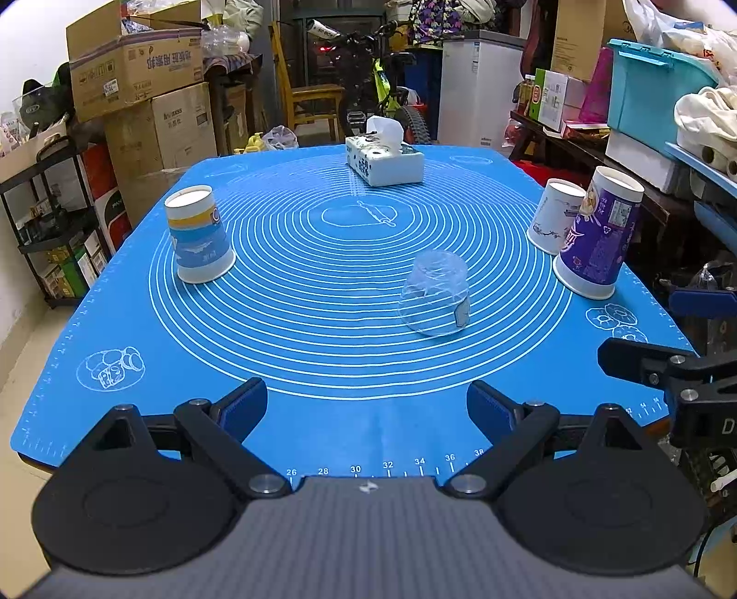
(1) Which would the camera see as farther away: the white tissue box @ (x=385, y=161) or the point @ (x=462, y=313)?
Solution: Farther: the white tissue box
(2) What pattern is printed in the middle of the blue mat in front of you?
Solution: White concentric rings.
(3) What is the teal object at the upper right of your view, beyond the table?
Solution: It is a teal plastic storage bin with bags on top.
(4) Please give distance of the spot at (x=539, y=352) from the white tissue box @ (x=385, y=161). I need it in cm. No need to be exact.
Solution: That's roughly 35 centimetres.
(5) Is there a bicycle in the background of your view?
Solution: Yes, there is.
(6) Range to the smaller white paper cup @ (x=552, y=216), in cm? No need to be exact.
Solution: Its depth is about 35 centimetres.
